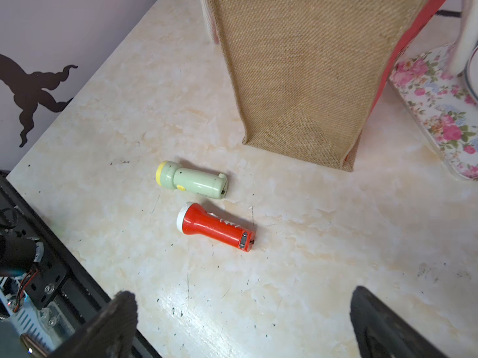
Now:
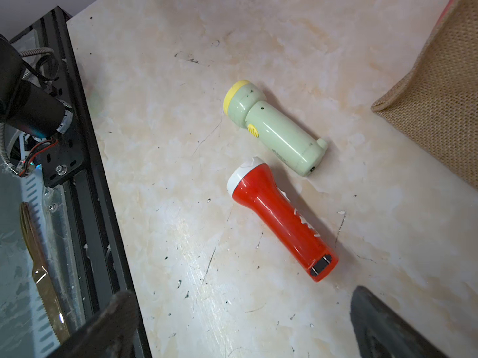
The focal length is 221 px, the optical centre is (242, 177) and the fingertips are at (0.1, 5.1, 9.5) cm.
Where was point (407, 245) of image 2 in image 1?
[287, 206]
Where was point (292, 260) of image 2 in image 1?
[234, 250]
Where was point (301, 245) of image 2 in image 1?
[231, 236]
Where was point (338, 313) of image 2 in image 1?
[270, 263]
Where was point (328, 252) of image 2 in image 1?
[244, 231]
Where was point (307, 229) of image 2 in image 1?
[230, 225]
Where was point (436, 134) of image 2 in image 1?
[274, 143]
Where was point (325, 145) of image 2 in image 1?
[223, 175]
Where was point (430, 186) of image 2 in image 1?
[285, 169]
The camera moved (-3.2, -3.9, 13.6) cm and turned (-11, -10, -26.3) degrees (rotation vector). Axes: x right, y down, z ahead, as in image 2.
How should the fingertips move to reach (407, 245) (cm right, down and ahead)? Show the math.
Same point in image 1: (287, 206)
Lens distortion: small
With the camera's turn undone = (287, 206) rotated by (11, 10, 26.3) degrees = (318, 192)
Parallax in x = 318 - 407 = -89 px
Pixels from centre = 318 - 242 = 76 px
Depth = (focal length * move right - pixels from centre * move ahead) / parallax = (221 * (-3.2) - 76 * 13.6) / (-89) = (-707.2 - 1033.6) / (-89) = -1740.8 / (-89) = 19.6 cm
Right of the camera ~ 14.7 cm
Down from the camera ~ 5.7 cm
Offset = (right, down, depth) - fingertips = (14.7, 5.7, 19.6) - (0.1, 5.1, 9.5) = (14.6, 0.6, 10.1) cm
Is that point where the fingertips would close? no
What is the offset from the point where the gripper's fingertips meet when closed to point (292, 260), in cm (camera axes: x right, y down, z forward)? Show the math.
Same point in image 1: (234, 250)
Lens distortion: small
With the camera's turn undone = (234, 250) rotated by (11, 10, 26.3) degrees = (250, 204)
Parallax in y = 204 - 260 = -56 px
Pixels from centre = 204 - 177 = 27 px
Depth = (focal length * move down - pixels from centre * move ahead) / parallax = (221 * (-3.9) - 27 * 13.6) / (-56) = (-861.9 - 367.2) / (-56) = -1229.1 / (-56) = 21.9 cm
Right of the camera ~ 4.9 cm
Down from the camera ~ 7.8 cm
Offset = (right, down, depth) - fingertips = (4.9, 7.8, 21.9) - (0.1, 5.1, 9.5) = (4.8, 2.7, 12.4) cm
Is that point where the fingertips would close? no
